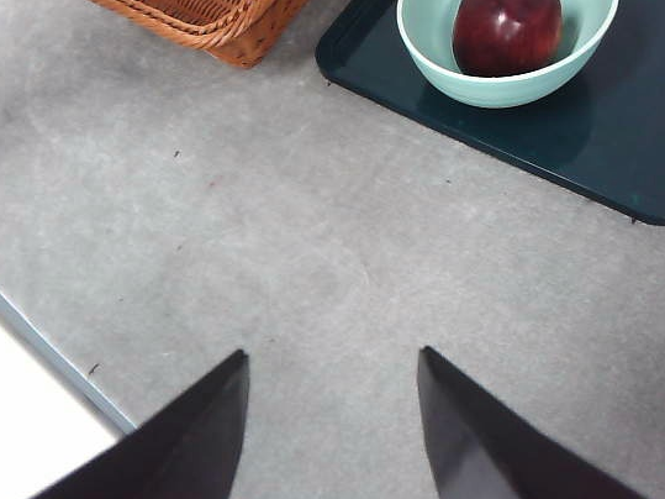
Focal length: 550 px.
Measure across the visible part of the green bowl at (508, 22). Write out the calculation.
Actual size ≈ 11.2 cm
Opposite edges: (397, 22), (610, 22)
Size in the image = 610 - 397 = 213 px
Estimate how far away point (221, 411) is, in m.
0.099
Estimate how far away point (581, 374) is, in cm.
27.8
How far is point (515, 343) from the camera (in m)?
0.293
